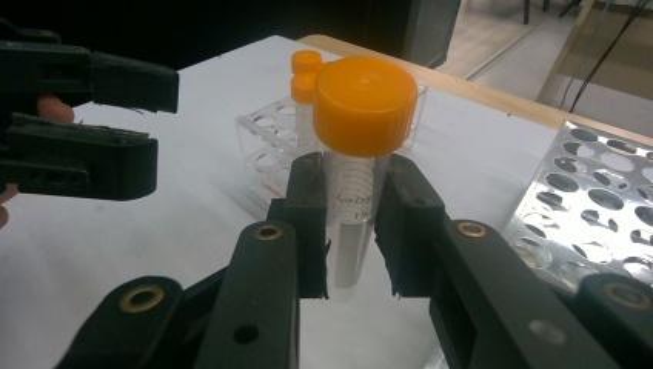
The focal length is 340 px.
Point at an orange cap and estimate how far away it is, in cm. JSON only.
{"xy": [365, 89], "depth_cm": 5.9}
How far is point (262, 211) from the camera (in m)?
0.283
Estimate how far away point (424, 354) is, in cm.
20.2
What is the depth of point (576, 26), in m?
1.220
